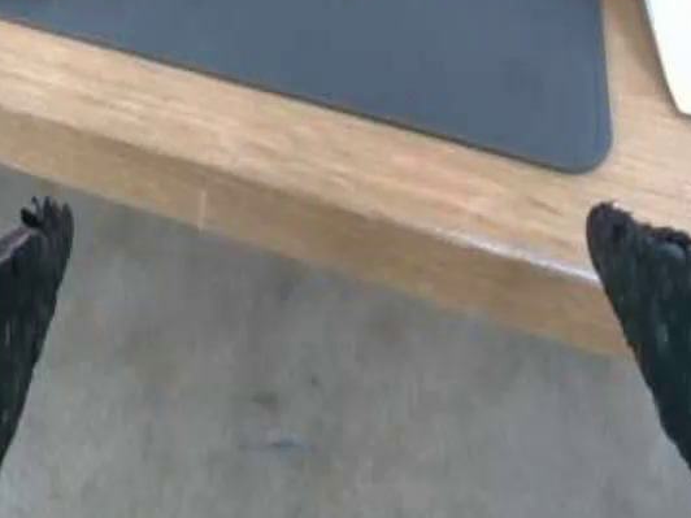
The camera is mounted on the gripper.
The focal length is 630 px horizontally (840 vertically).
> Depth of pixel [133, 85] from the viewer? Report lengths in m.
Its depth is about 0.178 metres.
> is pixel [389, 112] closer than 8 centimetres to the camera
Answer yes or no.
no
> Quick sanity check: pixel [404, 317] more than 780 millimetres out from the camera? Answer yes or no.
yes
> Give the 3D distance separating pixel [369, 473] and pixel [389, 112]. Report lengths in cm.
Around 81.6 centimetres, point to point.
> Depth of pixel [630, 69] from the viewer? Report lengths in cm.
Depth: 20.6 centimetres.
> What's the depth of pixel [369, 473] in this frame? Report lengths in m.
The depth is 0.955 metres.
